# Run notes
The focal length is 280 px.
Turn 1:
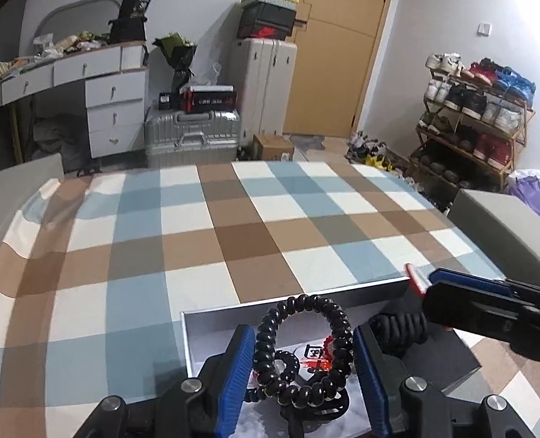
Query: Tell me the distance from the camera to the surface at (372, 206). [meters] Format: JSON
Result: {"value_m": 0.43}
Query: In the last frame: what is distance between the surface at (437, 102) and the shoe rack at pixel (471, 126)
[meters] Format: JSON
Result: {"value_m": 0.23}
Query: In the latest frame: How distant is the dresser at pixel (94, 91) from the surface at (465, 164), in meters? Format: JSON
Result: {"value_m": 2.09}
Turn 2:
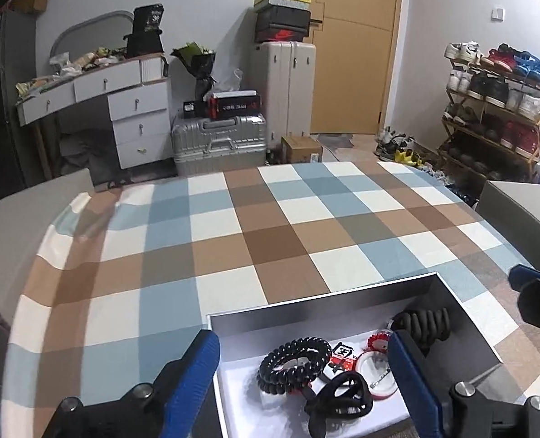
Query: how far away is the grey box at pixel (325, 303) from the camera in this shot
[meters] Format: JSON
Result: {"value_m": 0.18}
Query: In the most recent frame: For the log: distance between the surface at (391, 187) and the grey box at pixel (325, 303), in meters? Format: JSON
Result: {"value_m": 0.35}
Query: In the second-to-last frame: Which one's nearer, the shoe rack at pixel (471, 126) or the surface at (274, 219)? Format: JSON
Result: {"value": "surface at (274, 219)"}
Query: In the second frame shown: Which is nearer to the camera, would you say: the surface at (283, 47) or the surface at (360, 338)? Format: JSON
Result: {"value": "surface at (360, 338)"}
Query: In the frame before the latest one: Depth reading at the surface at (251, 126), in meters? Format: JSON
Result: {"value_m": 1.57}
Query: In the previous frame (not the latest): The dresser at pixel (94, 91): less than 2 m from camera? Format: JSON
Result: {"value": true}
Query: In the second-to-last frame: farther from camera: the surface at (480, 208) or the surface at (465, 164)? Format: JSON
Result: {"value": "surface at (465, 164)"}
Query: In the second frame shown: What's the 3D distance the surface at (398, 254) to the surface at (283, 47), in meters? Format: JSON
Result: {"value_m": 1.42}
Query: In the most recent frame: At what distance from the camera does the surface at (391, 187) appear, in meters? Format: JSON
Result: {"value_m": 0.46}
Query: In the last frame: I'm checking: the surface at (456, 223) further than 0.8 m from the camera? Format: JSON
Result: {"value": false}
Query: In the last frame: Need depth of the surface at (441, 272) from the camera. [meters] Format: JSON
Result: {"value_m": 0.28}
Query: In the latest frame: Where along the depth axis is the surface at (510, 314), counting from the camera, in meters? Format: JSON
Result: {"value_m": 0.22}
